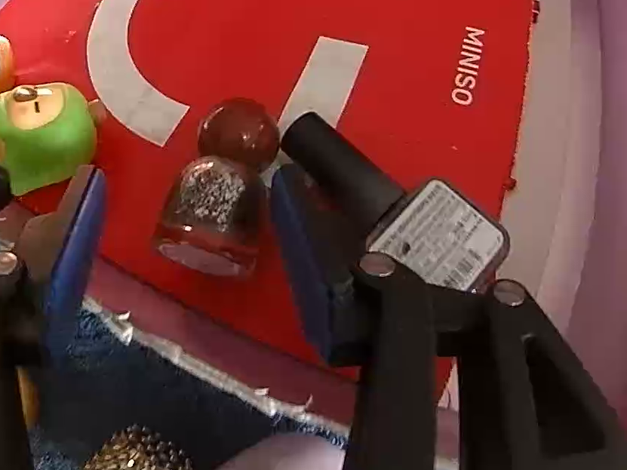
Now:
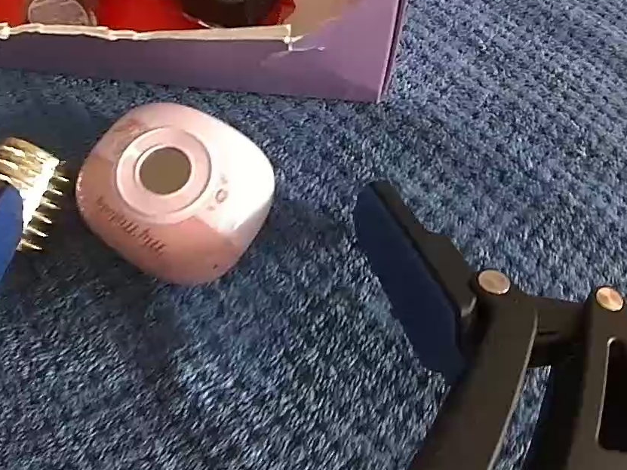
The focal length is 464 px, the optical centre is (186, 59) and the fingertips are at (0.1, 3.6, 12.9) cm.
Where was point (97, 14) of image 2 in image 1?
[254, 264]
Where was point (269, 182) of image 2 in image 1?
out of view
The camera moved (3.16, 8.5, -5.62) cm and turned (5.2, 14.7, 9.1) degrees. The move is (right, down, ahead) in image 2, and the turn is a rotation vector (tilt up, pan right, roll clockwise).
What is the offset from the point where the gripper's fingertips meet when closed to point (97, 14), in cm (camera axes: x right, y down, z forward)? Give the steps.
In image 1: (254, 264)
Lens distortion: significant, but it mostly cancels in the depth
Corrected for the turn = (254, 264) rotated by (-5.2, -14.7, -9.1) degrees = (171, 309)
Parallax in y = 309 - 14 = 295 px
Pixels from centre = 309 - 59 = 250 px
Depth = (focal length · move down - pixels from centre · move ahead) / parallax = (464 · 8.5 - 250 · (-5.62)) / 295 = (3944 - (-1405)) / 295 = 5349 / 295 = 18.1 cm
Right of the camera = (x - centre x) · depth / focal length = (97 - 186) · 18.1 / 464 = -3.5 cm
Down from the camera = (y - centre y) · depth / focal length = (14 - 59) · 18.1 / 464 = -1.8 cm
Offset = (right, down, depth) - fingertips = (-3.5, -1.8, 18.1) - (0.1, 3.6, 12.9) = (-3.6, -5.4, 5.2) cm
Would the fingertips close on that exact spot? no
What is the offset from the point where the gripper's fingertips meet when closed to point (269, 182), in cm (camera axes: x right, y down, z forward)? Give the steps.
In image 1: out of view, so can't triangulate
Depth ≈ 11.5 cm
Right of the camera = (x - centre x) · depth / focal length = (269 - 186) · 11.5 / 464 = 2.1 cm
Down from the camera = (y - centre y) · depth / focal length = (182 - 59) · 11.5 / 464 = 3.0 cm
Offset = (right, down, depth) - fingertips = (2.1, 3.0, 11.5) - (0.1, 3.6, 12.9) = (2.0, -0.6, -1.4) cm
Would the fingertips close on that exact spot? maybe
